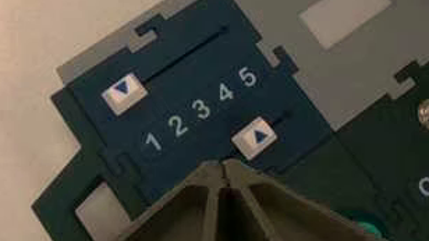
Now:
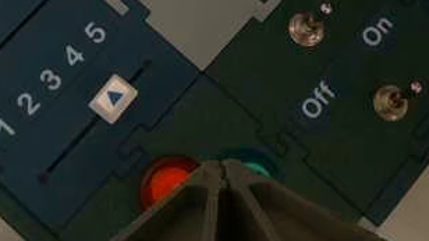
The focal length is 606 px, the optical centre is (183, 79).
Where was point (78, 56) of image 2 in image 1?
[229, 94]
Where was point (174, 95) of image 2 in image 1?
[307, 147]
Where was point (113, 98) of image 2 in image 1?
[258, 137]
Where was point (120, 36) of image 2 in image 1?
[268, 85]
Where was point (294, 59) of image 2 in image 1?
[418, 139]
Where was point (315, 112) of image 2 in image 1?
out of view
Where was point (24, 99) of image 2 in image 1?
[174, 121]
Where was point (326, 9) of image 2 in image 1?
out of view
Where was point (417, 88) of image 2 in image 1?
out of view
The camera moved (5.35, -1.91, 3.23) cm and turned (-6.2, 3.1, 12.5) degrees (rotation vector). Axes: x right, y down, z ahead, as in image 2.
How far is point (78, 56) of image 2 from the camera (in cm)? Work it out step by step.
Match in image 1: (229, 94)
Lens distortion: small
Corrected for the turn = (229, 94) rotated by (6.2, -3.1, -12.5) degrees = (191, 22)
Disparity in x = 191 - 78 = 113 px
Pixels from centre = 191 - 183 = 8 px
Depth = (focal length · move right - pixels from centre · move ahead) / disparity = (606 · 5.35 - 8 · 3.23) / 113 = (3242.1 - 25.84) / 113 = 3216.26 / 113 = 28.5 cm
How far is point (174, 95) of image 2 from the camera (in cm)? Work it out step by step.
Match in image 1: (307, 147)
Lens distortion: small
Corrected for the turn = (307, 147) rotated by (6.2, -3.1, -12.5) degrees = (277, 57)
Disparity in x = 277 - 174 = 103 px
Pixels from centre = 277 - 183 = 94 px
Depth = (focal length · move right - pixels from centre · move ahead) / disparity = (606 · 5.35 - 94 · 3.23) / 103 = (3242.1 - 303.62) / 103 = 2938.48 / 103 = 28.5 cm
